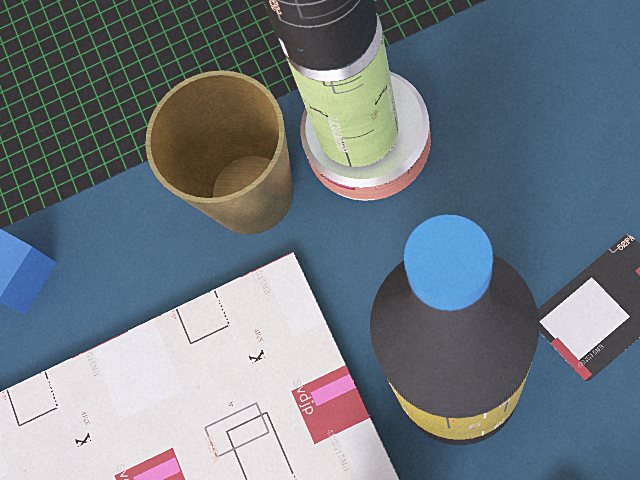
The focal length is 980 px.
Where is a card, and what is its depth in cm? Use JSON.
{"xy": [596, 310], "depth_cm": 62.0}
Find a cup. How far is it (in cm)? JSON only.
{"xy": [223, 150], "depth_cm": 66.5}
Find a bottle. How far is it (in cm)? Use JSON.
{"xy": [454, 332], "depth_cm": 38.2}
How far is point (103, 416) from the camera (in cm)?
63.4
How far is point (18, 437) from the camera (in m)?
0.64
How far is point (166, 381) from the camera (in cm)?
63.4
